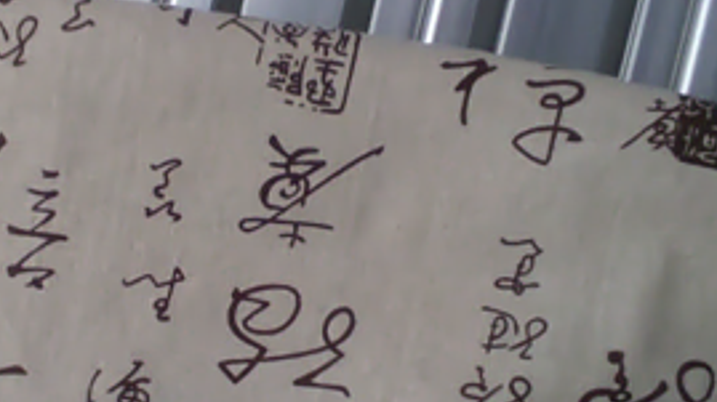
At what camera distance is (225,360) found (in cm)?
36.6

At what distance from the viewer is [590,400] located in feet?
1.205

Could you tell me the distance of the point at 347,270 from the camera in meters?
0.365

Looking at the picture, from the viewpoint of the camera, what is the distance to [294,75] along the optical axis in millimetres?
355

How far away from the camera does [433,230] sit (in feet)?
1.192

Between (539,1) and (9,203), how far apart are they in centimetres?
17.3

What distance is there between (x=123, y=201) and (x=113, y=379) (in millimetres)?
56

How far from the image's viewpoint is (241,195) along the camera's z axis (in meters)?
0.362

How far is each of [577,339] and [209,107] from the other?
13.0 cm

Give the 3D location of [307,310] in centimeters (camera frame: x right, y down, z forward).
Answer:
(-1.5, 3.3, 36.6)

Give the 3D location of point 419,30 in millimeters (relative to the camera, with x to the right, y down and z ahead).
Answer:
(18, -52, 374)

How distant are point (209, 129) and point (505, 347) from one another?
110mm

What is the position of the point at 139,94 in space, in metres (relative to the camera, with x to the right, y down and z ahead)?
(-0.065, -0.032, 0.354)

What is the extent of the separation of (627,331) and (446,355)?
5.4 centimetres

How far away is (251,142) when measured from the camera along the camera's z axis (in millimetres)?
359

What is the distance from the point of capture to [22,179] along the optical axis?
1.177ft

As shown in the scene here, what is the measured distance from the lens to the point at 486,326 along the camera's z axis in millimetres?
365

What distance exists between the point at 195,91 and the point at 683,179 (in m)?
0.144
